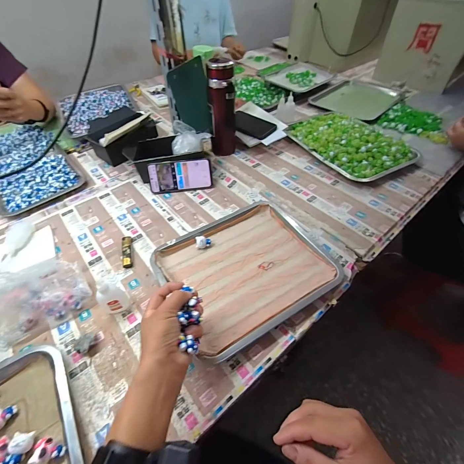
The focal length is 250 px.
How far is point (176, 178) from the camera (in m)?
0.663
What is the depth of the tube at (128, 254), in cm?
54.3
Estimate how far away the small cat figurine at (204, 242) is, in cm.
54.5
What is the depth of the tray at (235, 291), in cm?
50.9
